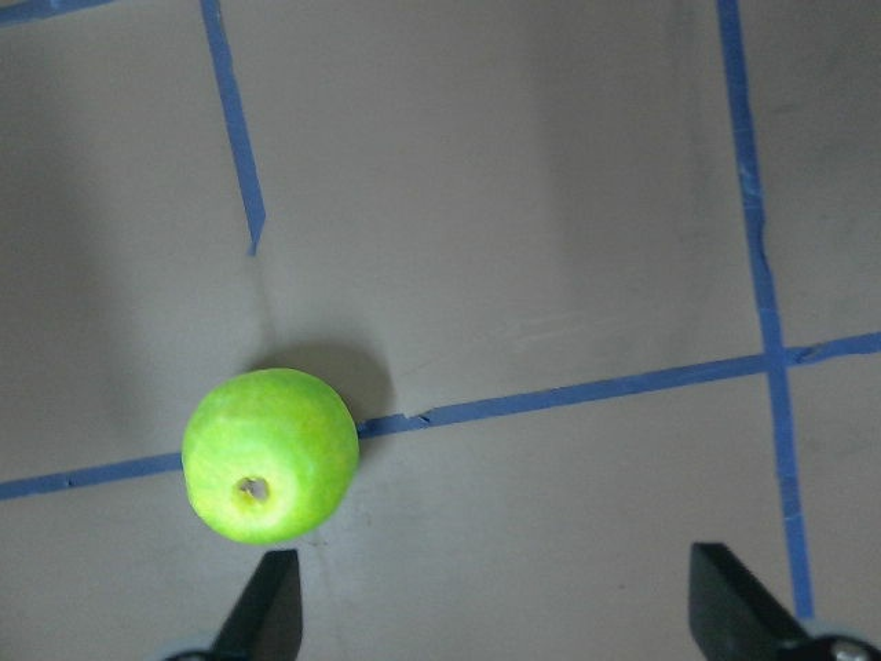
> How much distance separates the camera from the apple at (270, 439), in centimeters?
Roughly 27.6 cm.
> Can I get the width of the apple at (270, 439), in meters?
Roughly 0.077 m.
